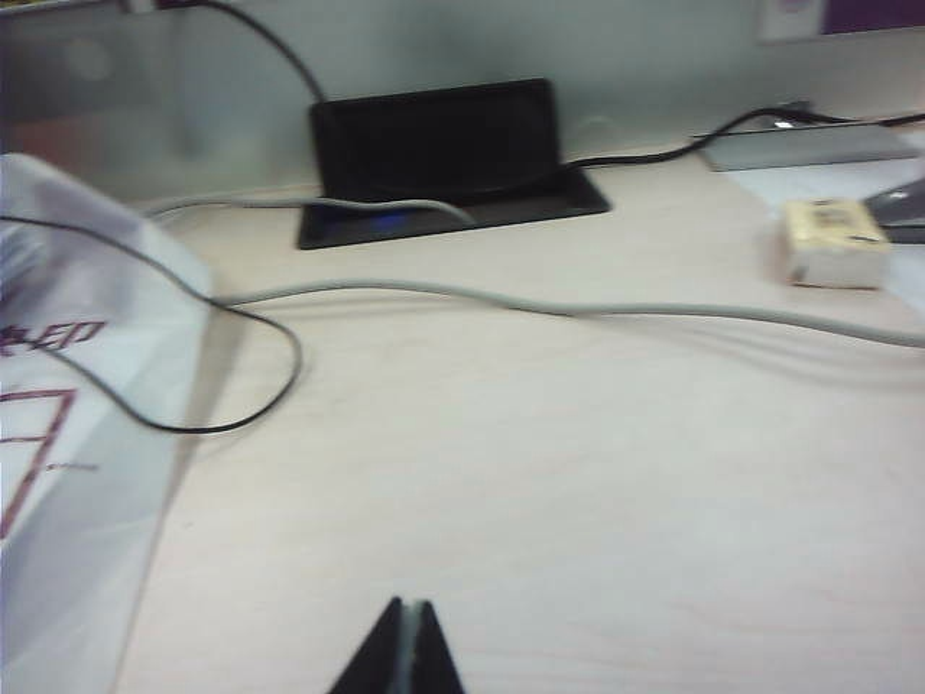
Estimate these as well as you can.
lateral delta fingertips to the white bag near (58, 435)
Close to 19.2 cm to the left.

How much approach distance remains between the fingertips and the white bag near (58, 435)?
Something like 19.0 cm.

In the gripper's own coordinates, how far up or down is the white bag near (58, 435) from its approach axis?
You'd move 11.0 cm down.

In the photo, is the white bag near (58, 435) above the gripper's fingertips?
Yes.

